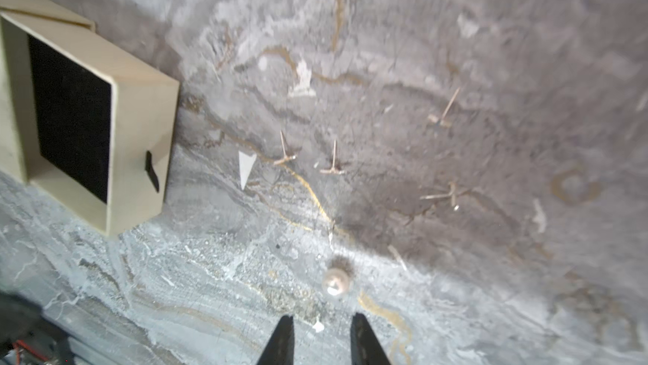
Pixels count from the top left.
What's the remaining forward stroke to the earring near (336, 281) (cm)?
Roughly 3.3 cm ahead of the tips.
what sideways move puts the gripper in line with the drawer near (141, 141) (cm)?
Around 8.4 cm left.
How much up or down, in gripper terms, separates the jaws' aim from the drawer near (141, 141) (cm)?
5.5 cm up.
